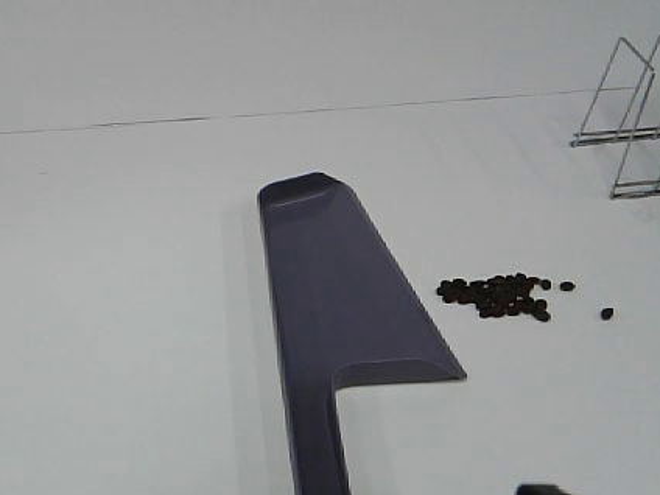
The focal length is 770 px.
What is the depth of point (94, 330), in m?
0.517
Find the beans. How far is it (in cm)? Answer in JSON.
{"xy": [498, 294], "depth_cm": 53.8}
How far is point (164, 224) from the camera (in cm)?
59.2
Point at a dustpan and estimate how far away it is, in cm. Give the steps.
Location: (338, 294)
Edges: (283, 390), (460, 368)
Span in pixels = sqrt((460 - 283)^2 + (390 - 368)^2) = 178 px
Real span ≈ 11.6 cm
Distance from the camera = focal length * real span / span in pixels = 770 * 11.6 / 178 = 50.2 cm
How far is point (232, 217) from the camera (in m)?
0.598
